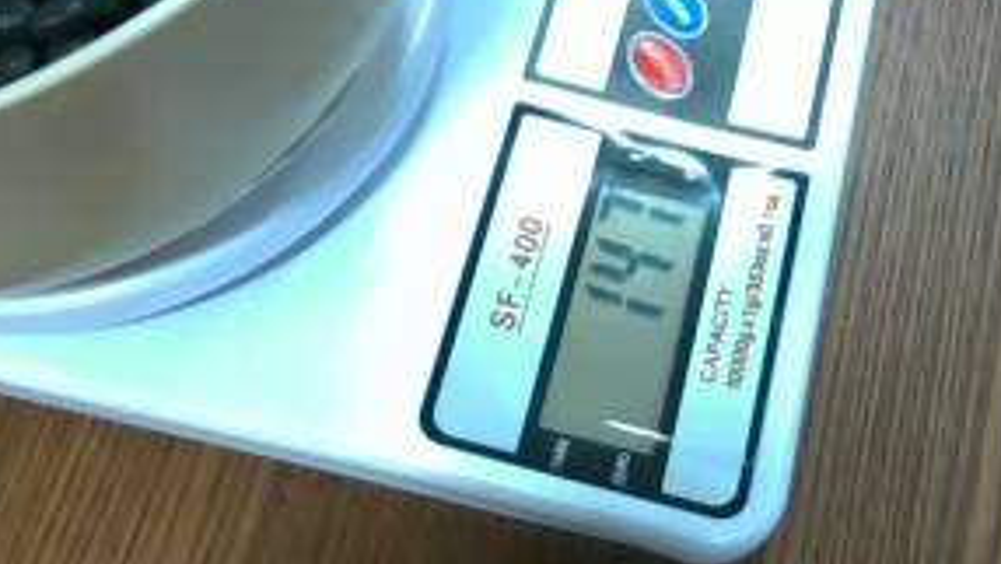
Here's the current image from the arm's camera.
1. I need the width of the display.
0.8 inches
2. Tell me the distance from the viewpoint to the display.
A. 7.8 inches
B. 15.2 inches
A. 7.8 inches
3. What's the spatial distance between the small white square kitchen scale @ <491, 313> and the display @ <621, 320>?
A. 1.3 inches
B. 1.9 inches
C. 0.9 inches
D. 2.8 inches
C. 0.9 inches
